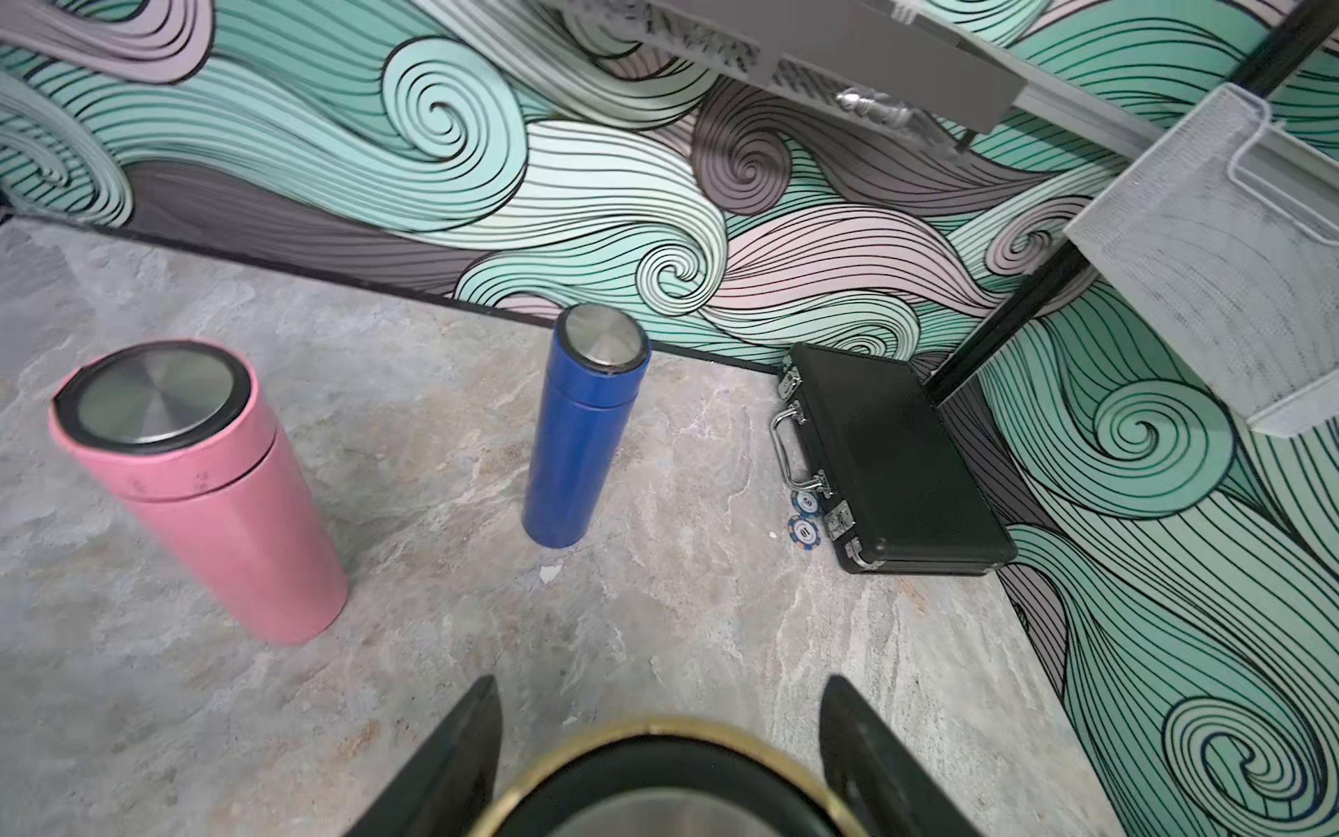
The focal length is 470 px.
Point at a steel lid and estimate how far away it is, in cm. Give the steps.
Position in the image: (602, 335)
Edges: (560, 317), (644, 359)
Span in pixels = sqrt((644 - 560)^2 + (359 - 317)^2) = 94 px
Physical span ≈ 5.7 cm
Depth = focal length * physical span / span in pixels = 470 * 5.7 / 94 = 28.5 cm
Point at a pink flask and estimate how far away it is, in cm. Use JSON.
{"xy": [164, 420], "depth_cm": 19.0}
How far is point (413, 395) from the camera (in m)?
0.494
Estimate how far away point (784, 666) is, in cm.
44.1
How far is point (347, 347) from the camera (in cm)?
50.5
